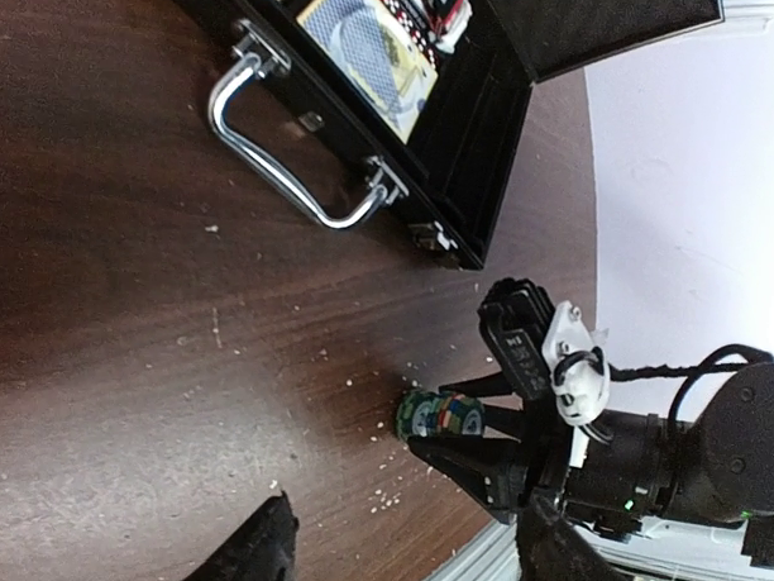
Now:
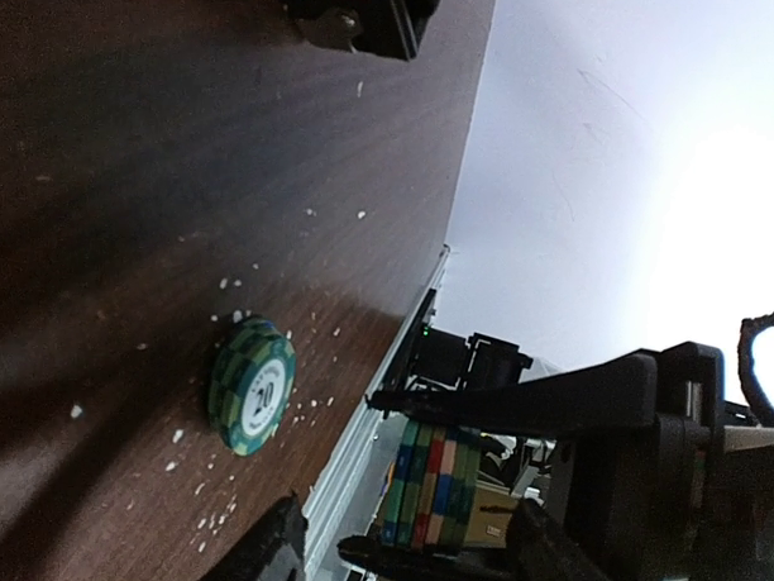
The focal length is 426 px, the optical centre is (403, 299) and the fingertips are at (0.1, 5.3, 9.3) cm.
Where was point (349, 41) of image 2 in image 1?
[457, 265]
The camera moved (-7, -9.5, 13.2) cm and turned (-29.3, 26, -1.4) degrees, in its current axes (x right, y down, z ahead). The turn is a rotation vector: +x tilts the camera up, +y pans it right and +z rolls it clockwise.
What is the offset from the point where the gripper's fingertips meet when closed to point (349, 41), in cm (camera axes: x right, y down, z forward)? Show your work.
Same point in image 1: (457, 265)
Lens distortion: too large to triangulate
Estimated depth ≈ 10.0 cm
Right of the camera ≈ -1.4 cm
Down from the camera ≈ -7.0 cm
Offset = (right, down, depth) - fingertips = (-1.4, -7.0, 10.0) - (0.1, 5.3, 9.3) = (-1.5, -12.3, 0.7) cm
Between the fingers? no
